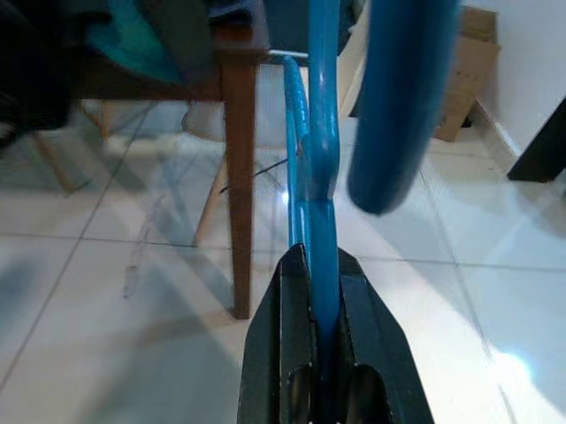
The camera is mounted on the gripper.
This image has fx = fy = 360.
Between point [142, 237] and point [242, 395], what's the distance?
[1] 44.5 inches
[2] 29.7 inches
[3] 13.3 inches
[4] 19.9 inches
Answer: [1] 44.5 inches
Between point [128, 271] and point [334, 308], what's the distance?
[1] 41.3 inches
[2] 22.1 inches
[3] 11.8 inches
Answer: [1] 41.3 inches
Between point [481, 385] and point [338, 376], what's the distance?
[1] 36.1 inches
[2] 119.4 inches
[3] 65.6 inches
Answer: [1] 36.1 inches
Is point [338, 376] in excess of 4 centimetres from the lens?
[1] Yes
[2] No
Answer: [1] Yes
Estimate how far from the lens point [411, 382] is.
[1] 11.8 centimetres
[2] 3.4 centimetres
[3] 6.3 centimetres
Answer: [3] 6.3 centimetres
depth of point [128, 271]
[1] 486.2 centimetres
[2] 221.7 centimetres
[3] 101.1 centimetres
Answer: [3] 101.1 centimetres
